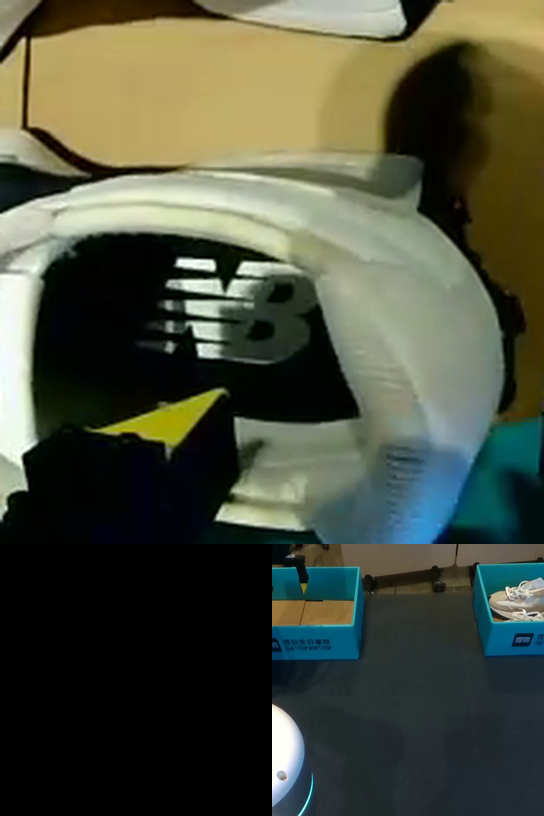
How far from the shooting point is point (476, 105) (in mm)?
163

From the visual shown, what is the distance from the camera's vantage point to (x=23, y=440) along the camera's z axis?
3.94 inches

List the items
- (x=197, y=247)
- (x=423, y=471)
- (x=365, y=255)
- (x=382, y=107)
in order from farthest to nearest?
(x=382, y=107) > (x=197, y=247) > (x=365, y=255) > (x=423, y=471)

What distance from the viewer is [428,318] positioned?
0.077 m

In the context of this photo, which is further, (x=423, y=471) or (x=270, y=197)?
(x=270, y=197)

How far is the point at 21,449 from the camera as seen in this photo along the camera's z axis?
0.101m

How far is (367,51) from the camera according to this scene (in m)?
0.168

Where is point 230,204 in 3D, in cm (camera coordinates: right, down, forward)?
(-0.8, -1.2, 9.8)

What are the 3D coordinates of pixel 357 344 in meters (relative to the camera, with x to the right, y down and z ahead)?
(0.011, 0.010, 0.072)

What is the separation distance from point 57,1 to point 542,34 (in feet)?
0.625

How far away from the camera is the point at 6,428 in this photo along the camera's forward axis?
102 mm

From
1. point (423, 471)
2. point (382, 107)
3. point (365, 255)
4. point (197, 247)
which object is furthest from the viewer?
point (382, 107)

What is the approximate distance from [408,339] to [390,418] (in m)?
0.012

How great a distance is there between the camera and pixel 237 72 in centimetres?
17.9

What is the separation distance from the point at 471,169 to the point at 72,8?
16.8 cm

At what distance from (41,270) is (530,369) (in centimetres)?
16.3

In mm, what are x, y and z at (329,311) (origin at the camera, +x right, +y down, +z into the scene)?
(8, 6, 78)

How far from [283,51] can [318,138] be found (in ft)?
0.109

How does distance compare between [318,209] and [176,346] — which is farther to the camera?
[176,346]

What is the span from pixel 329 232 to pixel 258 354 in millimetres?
65

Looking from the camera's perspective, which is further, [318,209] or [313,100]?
[313,100]

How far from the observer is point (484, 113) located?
0.163 m

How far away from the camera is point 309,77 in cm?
17.4
